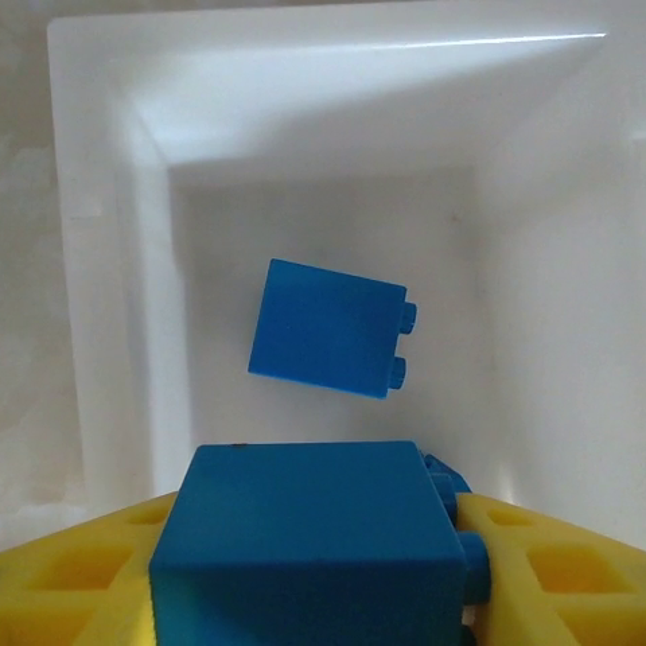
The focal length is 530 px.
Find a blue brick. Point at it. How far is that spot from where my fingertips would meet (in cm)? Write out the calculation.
Where the fingertips would meet: pixel (325, 520), depth ≈ 9.4 cm
Blue brick: pixel (310, 539), depth ≈ 6.8 cm
Forward = object depth - fingertip depth = 6.8 - 9.4 = -2.6 cm
Right of the fingertips ≈ -0.2 cm
Down from the fingertips ≈ -0.7 cm
Total distance = √(forward² + right² + down²) = √((-2.6)² + (-0.2)² + (-0.7)²) = 2.7 cm
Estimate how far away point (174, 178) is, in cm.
16.3
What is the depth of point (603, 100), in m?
0.108
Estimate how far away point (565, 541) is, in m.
0.072
